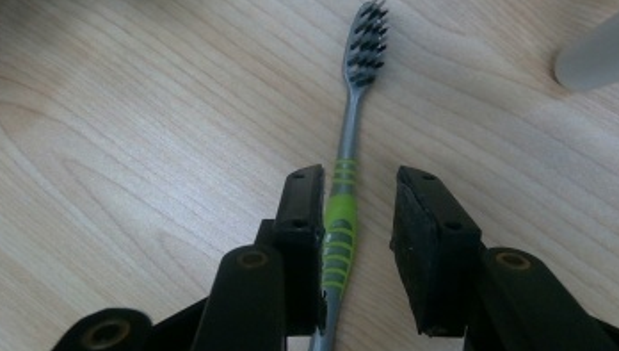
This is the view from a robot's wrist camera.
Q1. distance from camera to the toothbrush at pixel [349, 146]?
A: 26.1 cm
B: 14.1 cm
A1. B

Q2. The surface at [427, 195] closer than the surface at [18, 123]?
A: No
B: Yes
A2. B

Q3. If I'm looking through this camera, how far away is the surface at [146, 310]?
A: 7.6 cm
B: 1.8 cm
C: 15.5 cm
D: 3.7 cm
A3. C

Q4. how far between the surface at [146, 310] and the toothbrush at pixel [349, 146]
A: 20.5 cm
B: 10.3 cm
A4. B

